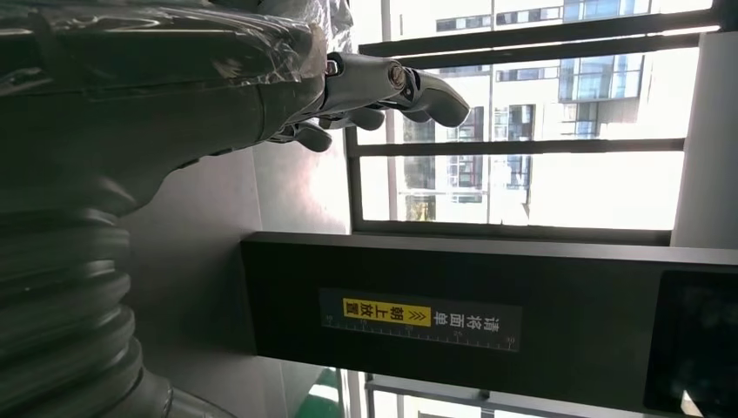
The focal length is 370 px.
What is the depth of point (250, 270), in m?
0.419
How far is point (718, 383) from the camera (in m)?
0.301
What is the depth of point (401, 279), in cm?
36.4
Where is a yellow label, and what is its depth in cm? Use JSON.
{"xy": [419, 317], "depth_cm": 36.7}
